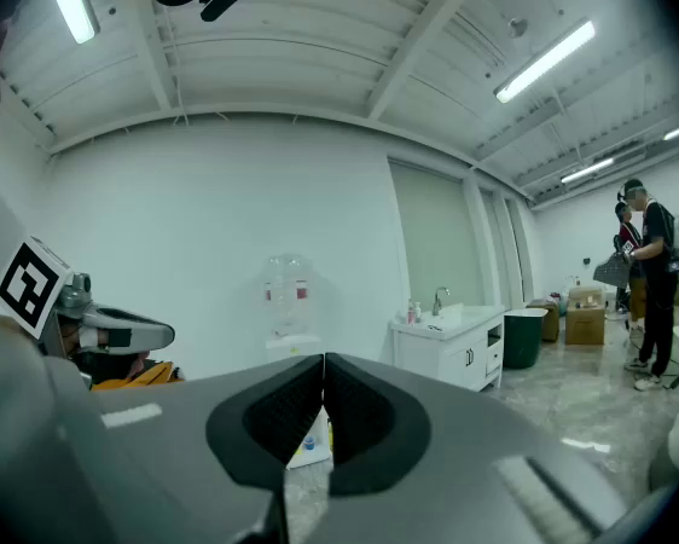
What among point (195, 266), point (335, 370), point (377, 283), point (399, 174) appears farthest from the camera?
point (399, 174)

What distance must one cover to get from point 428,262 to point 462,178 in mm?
1772

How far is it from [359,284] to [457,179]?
2543mm

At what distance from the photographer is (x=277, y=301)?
106.2cm

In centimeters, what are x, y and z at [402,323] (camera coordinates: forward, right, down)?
(156.9, 56.8, 45.8)

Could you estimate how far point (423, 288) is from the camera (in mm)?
1883

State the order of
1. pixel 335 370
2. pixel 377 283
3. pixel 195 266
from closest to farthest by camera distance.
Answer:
pixel 335 370
pixel 195 266
pixel 377 283

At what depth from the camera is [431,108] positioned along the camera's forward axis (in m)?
1.59

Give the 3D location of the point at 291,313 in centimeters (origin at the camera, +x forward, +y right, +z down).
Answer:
(108.5, -29.2, 25.9)

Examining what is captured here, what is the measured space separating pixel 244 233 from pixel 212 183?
56.3 cm

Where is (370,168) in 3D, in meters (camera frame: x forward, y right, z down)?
(1.729, 0.333, -1.068)

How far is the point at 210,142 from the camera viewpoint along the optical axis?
48.65 inches

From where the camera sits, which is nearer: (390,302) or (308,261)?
(308,261)

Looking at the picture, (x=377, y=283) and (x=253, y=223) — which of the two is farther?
(x=377, y=283)

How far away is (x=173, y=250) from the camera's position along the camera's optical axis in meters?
1.05

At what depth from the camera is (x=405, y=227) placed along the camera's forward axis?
1894 mm

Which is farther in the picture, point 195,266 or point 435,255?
point 435,255

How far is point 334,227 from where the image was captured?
149.2 cm

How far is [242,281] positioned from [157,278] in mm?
683

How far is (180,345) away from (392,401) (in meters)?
1.56

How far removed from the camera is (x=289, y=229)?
1.36 meters

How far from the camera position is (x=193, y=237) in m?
1.12

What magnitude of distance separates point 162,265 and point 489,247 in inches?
149.69
